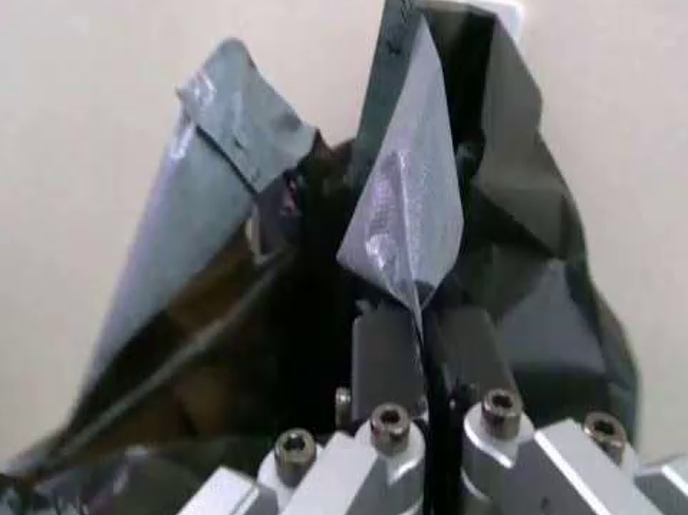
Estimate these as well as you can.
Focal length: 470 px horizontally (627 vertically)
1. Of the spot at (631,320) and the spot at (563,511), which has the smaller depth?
The spot at (563,511).
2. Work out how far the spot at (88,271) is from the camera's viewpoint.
Approx. 515 millimeters.
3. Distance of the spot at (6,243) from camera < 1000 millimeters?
Yes.
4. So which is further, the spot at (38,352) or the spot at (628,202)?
The spot at (38,352).
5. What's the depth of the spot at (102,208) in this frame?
Approx. 506 millimeters.
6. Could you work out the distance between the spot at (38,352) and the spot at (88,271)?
Approx. 111 millimeters.
